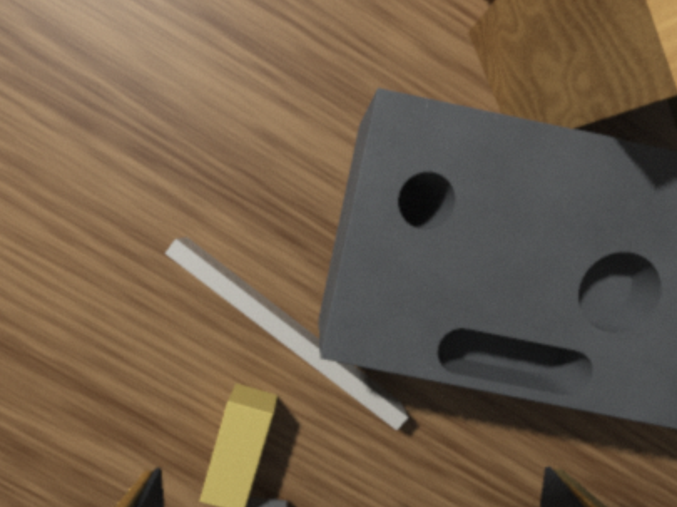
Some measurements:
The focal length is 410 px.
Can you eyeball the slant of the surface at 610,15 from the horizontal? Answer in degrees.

90 degrees.

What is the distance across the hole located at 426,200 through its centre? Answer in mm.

22 mm.

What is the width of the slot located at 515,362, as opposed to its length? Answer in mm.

20 mm.

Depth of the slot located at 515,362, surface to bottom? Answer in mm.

24 mm.

